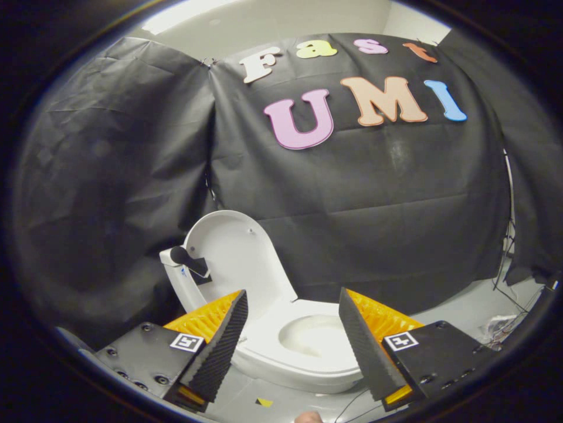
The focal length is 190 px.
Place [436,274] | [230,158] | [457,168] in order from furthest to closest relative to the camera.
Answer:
[230,158]
[436,274]
[457,168]

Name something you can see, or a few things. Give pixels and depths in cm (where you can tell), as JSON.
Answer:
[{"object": "white toilet", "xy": [294, 341]}, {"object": "pale floor", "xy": [464, 305]}, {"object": "dark knob", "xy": [182, 257], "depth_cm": 37.7}]

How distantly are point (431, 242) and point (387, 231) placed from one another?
0.218m

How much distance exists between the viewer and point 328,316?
0.432 m

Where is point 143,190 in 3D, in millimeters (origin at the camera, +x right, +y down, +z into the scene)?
(-507, -95, 567)

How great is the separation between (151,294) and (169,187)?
1.499 ft

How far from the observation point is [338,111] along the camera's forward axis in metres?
0.668

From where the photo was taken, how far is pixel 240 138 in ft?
2.860

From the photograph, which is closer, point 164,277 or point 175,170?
point 164,277

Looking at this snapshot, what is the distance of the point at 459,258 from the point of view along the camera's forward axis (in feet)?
1.823

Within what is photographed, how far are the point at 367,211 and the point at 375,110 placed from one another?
0.483 metres

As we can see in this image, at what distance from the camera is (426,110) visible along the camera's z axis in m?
0.535

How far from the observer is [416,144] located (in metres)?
0.587

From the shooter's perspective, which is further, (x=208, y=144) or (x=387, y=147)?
(x=208, y=144)

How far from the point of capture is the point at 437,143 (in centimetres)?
54.8

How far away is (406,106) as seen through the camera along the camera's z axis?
0.560m

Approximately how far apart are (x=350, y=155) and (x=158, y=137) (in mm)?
805

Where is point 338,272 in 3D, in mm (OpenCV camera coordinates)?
(240, 296, 753)
